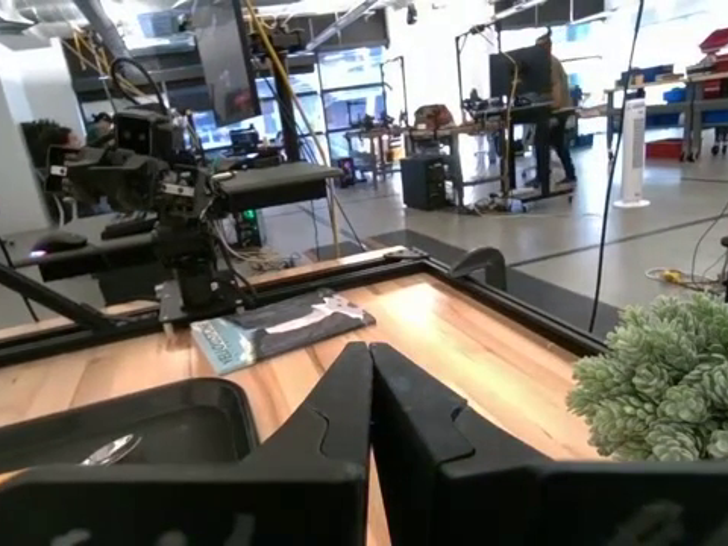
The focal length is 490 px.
Question: Tell me the distance between the camera and the spot at column 528, row 140. Roughly is fine. Answer in a sentence.
Answer: I'd say 5.0 metres.

Question: Is it the spot at column 219, row 320 or the spot at column 382, row 188 that's closer to the camera? Reply in plain English.
Answer: The spot at column 219, row 320, by the look of it.

Question: Where along the depth axis is the spot at column 81, row 29, counting from the camera? Roughly is fine. Answer in a sentence.
Answer: The spot at column 81, row 29 sits about 4.6 metres away.

Question: Determine whether the spot at column 102, row 141 or the spot at column 674, row 276 is closer to the camera. Answer in a sentence.
Answer: The spot at column 102, row 141 is in front.

Question: So how far away from us is the spot at column 486, row 31 in this picture? Roughly is fine. Tell me briefly.
Answer: Maybe 5.2 metres.

